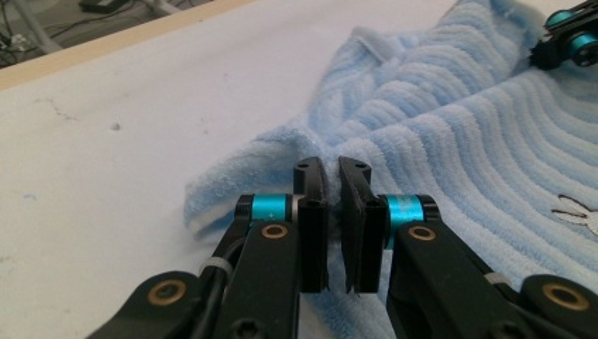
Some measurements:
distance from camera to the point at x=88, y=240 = 14 cm
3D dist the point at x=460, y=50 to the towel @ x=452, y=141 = 8 cm
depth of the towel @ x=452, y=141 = 16 cm
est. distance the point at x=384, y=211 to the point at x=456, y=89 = 14 cm
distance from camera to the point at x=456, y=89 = 19 cm
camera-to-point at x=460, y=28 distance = 20 cm
